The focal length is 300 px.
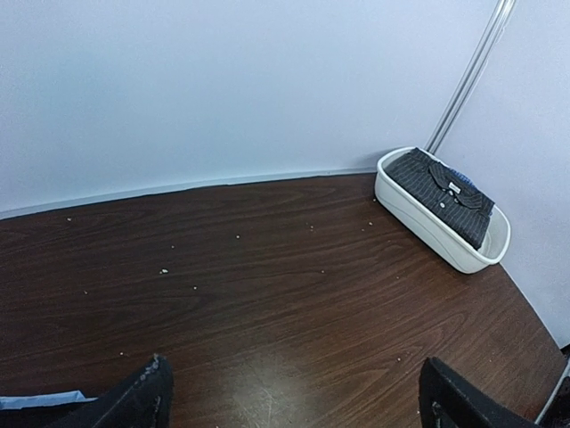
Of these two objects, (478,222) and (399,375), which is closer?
(399,375)

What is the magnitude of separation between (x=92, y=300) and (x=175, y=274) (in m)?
0.135

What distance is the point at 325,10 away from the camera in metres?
0.431

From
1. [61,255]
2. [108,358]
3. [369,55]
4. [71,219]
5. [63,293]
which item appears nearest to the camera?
[108,358]

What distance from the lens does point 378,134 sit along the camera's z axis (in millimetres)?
720

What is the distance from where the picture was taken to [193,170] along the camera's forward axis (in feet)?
1.854

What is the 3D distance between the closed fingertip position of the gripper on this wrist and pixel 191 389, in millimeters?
295

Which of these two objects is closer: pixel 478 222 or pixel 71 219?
pixel 71 219

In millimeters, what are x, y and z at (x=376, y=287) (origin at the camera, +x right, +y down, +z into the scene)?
(146, 112, 499)

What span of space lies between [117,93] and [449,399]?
0.521 m

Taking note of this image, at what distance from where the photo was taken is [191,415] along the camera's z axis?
0.292 metres

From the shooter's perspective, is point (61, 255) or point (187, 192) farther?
point (187, 192)

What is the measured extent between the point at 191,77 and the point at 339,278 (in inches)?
16.35

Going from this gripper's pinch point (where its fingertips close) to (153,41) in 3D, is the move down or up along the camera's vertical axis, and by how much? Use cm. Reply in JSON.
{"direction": "up", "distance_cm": 32.4}

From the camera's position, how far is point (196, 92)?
1.491 feet

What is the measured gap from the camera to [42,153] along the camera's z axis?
0.380 meters

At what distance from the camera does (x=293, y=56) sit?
0.480 meters

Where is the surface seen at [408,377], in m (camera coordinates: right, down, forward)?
(0.175, 0.233, 0.390)

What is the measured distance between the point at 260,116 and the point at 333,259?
0.985ft

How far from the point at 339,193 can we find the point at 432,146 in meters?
0.410

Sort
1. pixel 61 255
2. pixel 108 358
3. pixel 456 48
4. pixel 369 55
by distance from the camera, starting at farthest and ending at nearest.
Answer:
pixel 456 48 → pixel 369 55 → pixel 61 255 → pixel 108 358

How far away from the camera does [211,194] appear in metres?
0.557

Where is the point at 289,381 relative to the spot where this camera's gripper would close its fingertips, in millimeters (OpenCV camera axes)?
(-6, 152, 261)

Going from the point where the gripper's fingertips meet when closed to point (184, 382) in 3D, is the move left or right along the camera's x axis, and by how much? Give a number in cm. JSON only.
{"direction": "left", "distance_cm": 13.4}

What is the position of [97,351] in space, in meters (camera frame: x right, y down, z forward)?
(-0.252, 0.166, 0.307)

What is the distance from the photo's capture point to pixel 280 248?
1.673 feet

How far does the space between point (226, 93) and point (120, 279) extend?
0.351 metres
